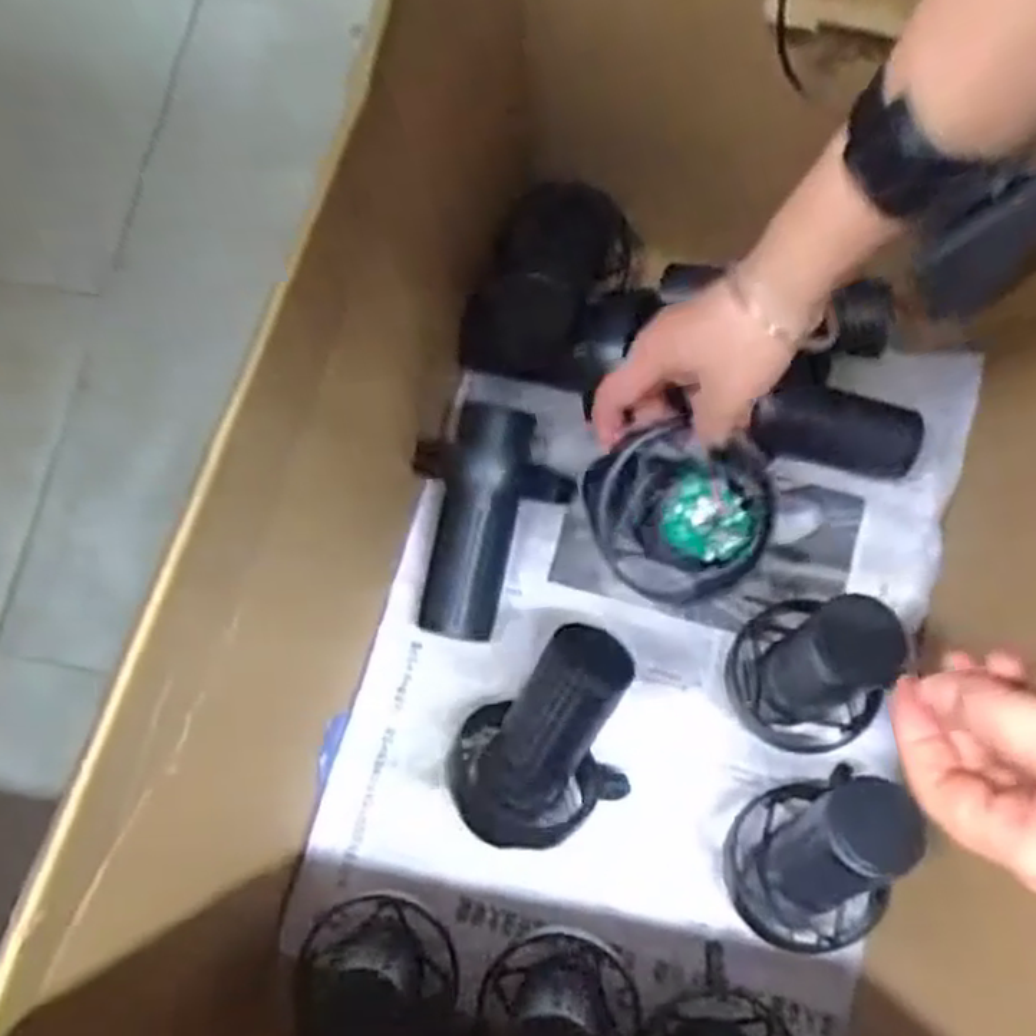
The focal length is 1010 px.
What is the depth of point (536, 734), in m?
0.59
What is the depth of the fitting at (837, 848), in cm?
61.0
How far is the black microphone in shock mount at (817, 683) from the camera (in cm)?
63.6
